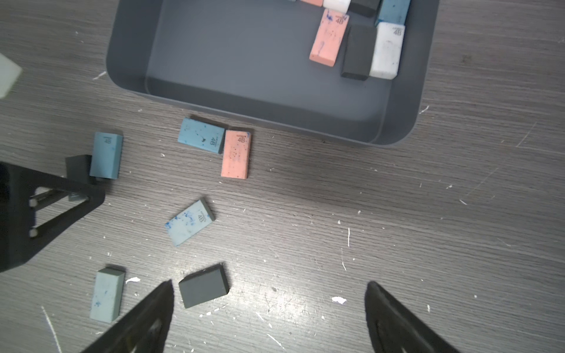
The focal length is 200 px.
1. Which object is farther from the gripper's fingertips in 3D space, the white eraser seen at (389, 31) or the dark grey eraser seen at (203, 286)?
white eraser
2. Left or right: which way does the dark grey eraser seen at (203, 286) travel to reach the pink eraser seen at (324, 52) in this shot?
right
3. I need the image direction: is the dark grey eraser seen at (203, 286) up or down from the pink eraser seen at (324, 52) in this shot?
down
